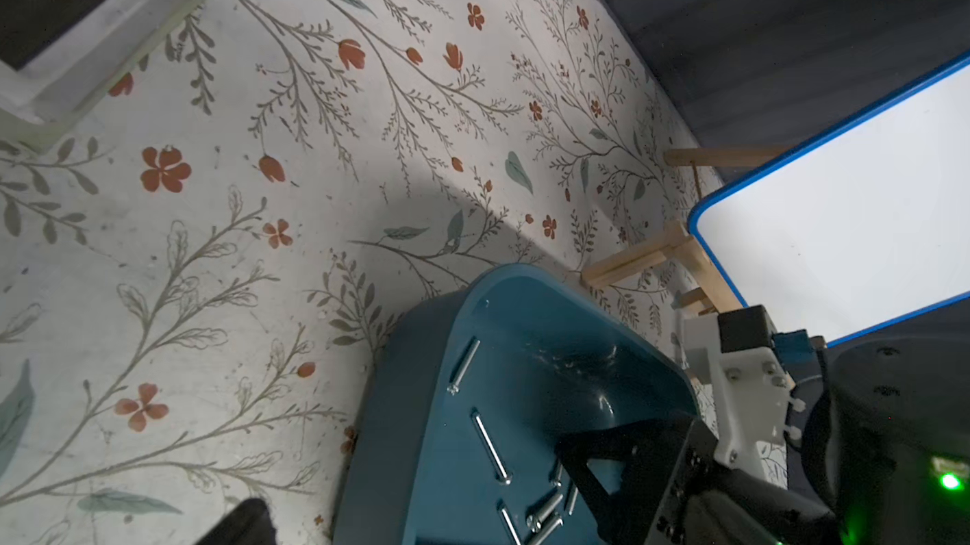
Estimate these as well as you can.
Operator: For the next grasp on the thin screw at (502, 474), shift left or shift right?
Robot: Right, that's it.
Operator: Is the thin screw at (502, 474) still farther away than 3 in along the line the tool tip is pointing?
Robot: Yes
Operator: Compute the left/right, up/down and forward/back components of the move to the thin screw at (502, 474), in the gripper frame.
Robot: It's 0.6 in to the right, 5.0 in down and 4.6 in forward.
